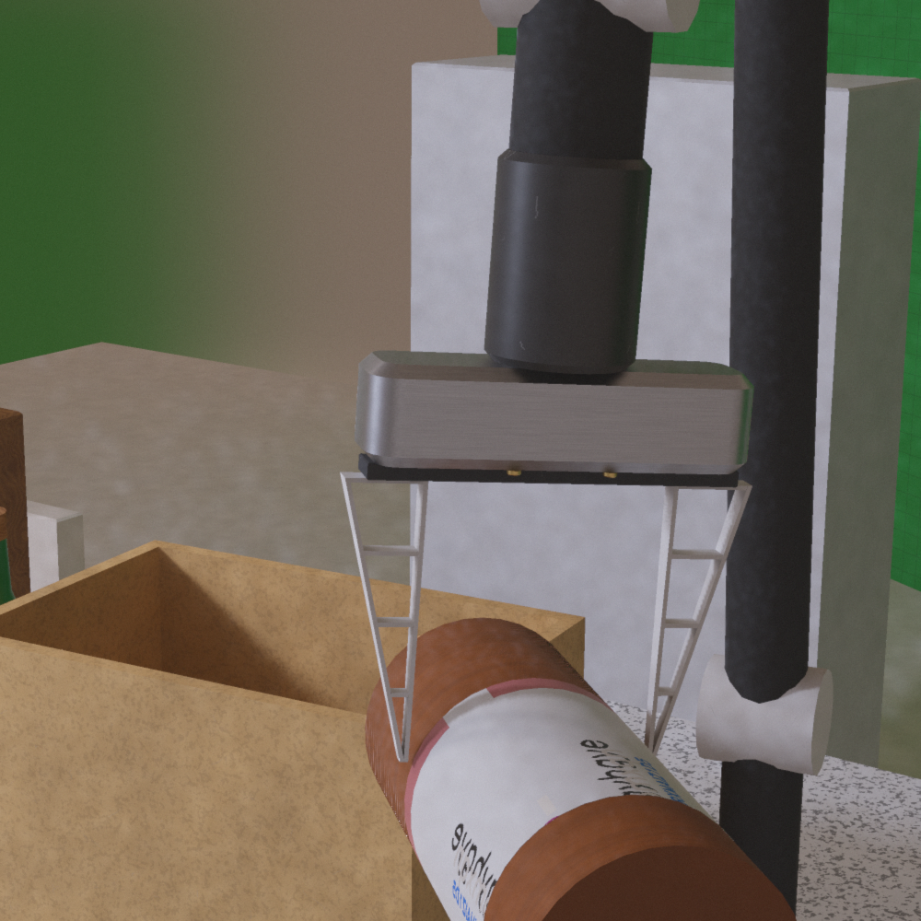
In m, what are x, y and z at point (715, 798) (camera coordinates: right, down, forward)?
(0.181, 0.240, 1.482)

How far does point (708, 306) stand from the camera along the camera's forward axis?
105.69 inches

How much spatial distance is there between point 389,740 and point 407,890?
290 mm

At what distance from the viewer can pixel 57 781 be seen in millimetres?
1134

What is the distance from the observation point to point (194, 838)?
43.16 inches

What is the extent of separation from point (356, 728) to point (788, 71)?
38.2cm

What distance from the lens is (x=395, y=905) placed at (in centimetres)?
104.3

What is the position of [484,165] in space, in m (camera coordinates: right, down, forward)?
(0.033, -0.401, 2.840)

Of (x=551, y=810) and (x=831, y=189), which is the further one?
(x=831, y=189)

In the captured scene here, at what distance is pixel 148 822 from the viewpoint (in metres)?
1.109

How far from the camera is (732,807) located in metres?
1.151

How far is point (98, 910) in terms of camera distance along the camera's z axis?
1.141 m

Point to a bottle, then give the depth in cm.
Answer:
(546, 794), 64.1 cm

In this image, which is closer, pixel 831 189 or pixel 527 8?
pixel 527 8

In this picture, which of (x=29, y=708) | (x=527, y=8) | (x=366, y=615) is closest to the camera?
(x=527, y=8)

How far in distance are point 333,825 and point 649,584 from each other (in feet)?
5.914

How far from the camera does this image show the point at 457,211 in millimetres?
2882

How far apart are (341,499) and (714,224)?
308.3 centimetres
